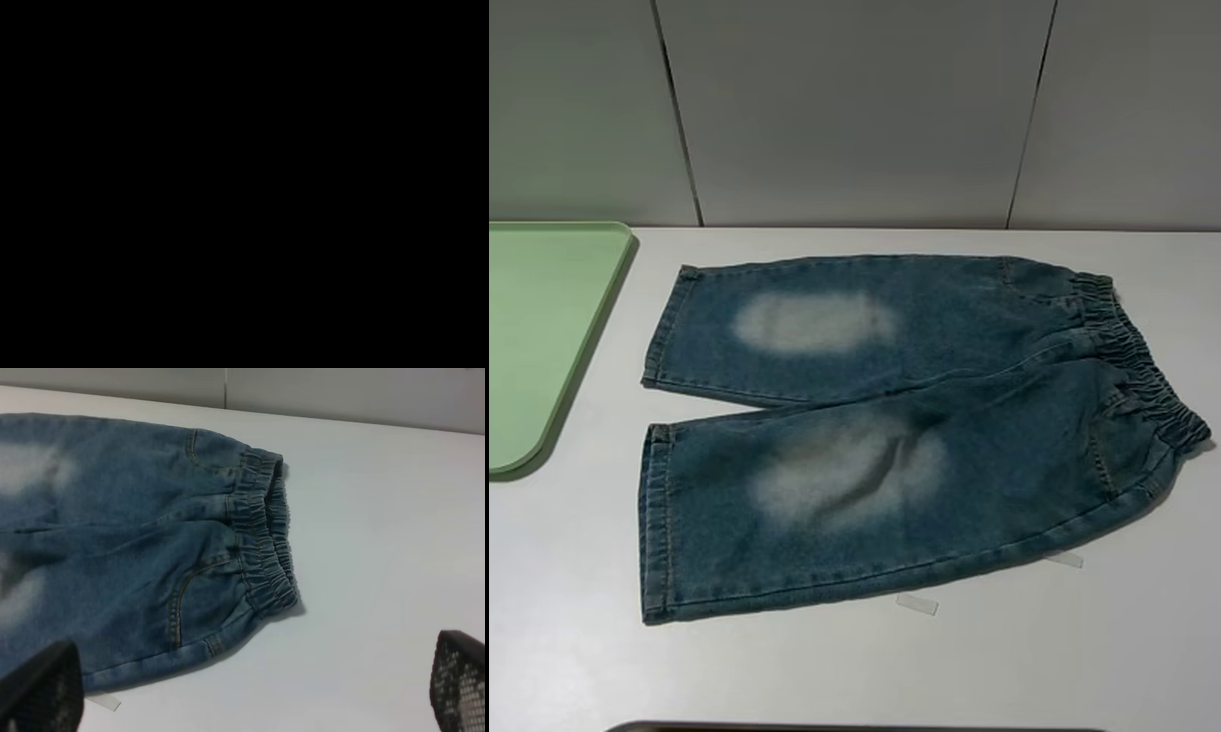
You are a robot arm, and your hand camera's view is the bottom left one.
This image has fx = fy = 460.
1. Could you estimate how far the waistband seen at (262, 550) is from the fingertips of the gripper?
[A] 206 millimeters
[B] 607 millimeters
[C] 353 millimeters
[C] 353 millimeters
